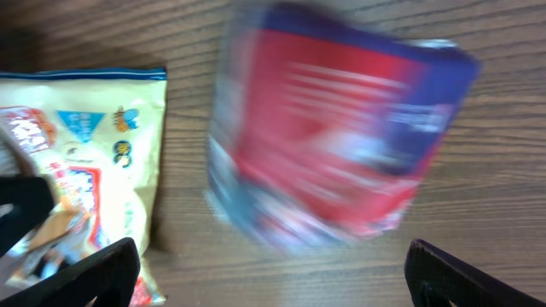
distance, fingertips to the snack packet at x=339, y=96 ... 120mm
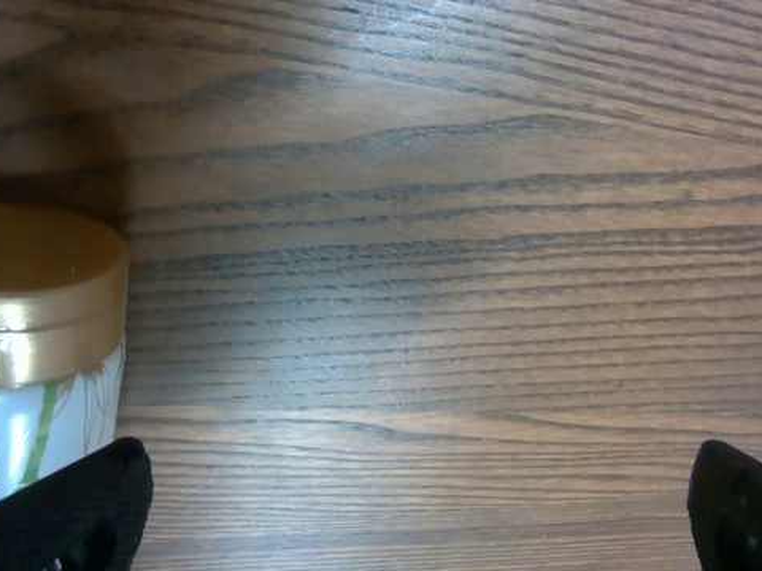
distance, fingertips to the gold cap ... 99mm
